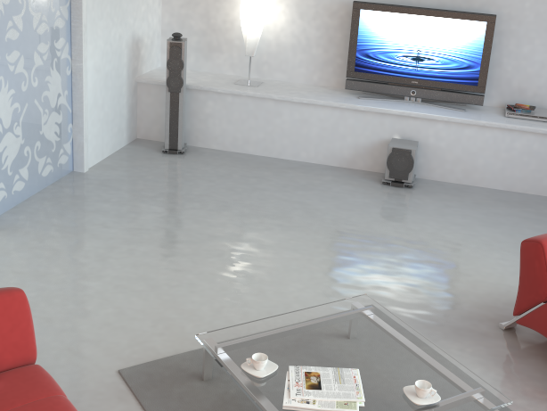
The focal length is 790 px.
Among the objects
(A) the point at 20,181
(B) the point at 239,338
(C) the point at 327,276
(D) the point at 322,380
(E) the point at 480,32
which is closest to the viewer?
(D) the point at 322,380

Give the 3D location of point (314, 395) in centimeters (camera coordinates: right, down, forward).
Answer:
(18, 86, 364)

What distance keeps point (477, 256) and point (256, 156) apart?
2.72 meters

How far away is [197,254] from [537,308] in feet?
7.74

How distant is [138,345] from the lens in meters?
4.54

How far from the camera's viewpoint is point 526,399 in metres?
4.27

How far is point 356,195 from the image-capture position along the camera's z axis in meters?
7.02

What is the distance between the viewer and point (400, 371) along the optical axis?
3919 millimetres

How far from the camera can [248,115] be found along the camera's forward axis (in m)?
7.81

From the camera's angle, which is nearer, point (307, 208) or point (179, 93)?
point (307, 208)

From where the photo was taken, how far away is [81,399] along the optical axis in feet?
13.3

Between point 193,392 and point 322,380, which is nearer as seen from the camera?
point 322,380

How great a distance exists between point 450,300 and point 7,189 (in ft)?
11.3

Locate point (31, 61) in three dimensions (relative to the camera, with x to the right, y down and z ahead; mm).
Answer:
(-1893, -1131, 6177)

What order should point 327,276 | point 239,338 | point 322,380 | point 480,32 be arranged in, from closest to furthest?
point 322,380, point 239,338, point 327,276, point 480,32

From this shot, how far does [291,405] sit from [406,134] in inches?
172

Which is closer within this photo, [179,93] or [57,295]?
[57,295]

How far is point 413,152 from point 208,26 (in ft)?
8.62

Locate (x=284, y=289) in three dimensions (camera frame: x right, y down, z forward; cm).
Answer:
(7, 55, 528)

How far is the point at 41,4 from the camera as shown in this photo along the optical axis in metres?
6.18

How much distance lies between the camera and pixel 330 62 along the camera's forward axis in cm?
802

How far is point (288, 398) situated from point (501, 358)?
5.32 ft

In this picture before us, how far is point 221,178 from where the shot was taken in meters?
7.21
